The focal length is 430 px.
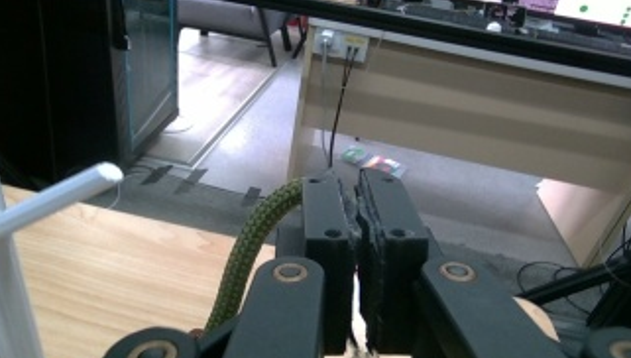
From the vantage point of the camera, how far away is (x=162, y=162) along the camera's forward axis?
1745mm

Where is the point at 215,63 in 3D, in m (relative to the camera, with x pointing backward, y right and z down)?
(-2.920, -0.685, -0.785)

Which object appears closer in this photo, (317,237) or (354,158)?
(317,237)

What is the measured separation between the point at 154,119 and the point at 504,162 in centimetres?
135.4

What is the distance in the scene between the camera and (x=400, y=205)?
3.42 inches

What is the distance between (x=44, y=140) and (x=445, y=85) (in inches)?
48.69

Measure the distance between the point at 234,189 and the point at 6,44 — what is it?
84.2cm

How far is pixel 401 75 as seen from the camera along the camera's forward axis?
134.9cm

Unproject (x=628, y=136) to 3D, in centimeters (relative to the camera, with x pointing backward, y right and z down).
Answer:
(-134.1, 98.4, -13.3)

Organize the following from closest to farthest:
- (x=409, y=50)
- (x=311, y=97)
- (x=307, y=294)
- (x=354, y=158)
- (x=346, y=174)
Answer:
(x=307, y=294) < (x=409, y=50) < (x=311, y=97) < (x=346, y=174) < (x=354, y=158)

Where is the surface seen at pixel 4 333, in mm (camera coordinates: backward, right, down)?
(-150, -110, 55)

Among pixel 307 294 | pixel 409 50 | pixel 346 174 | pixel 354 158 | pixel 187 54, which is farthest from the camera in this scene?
pixel 187 54

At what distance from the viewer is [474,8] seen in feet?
4.94

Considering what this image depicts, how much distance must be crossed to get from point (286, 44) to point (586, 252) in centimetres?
252.9

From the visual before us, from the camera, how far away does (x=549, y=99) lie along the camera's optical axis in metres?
1.32

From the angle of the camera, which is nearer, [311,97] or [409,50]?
[409,50]

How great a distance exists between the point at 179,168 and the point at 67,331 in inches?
57.71

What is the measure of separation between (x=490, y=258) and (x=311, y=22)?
3.384 ft

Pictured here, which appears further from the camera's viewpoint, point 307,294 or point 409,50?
point 409,50

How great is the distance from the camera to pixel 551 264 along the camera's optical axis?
1569 millimetres

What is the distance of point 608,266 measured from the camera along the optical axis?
1187mm

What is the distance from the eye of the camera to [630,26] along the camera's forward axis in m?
1.46

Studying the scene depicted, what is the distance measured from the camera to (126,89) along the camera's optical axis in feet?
4.76
